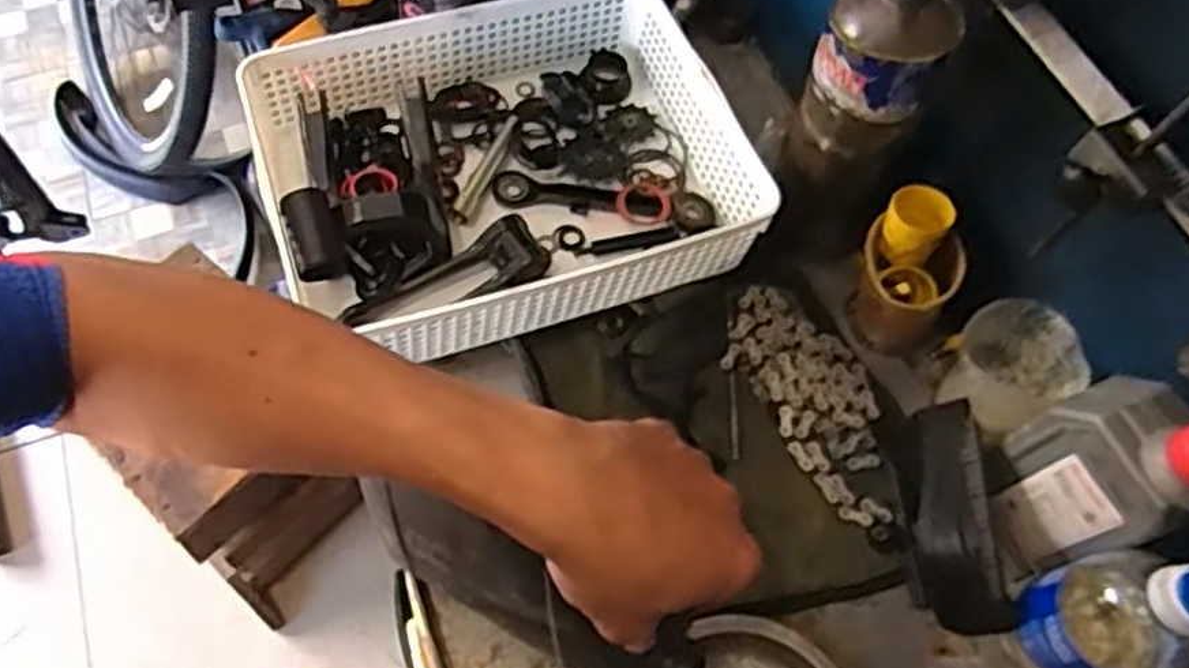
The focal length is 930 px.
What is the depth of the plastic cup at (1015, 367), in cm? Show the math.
Edge pixels: (937, 402), (1072, 325)
True size ≈ 10.1 cm
Size in pixels = √((1072 − 937)² + (402 − 325)²) = 155 px
Depth = focal length × true size ÷ size in pixels = 930 × 10.1 ÷ 155 = 60.6 cm
